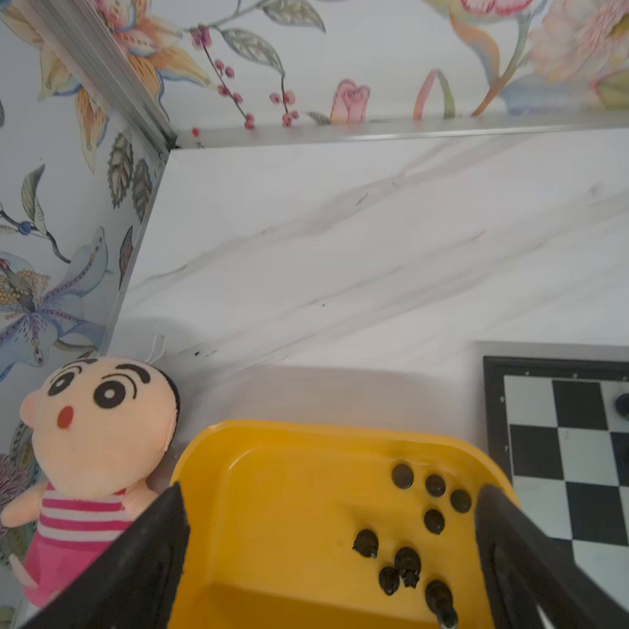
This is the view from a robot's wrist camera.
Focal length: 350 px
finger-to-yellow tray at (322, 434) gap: 6.8 inches
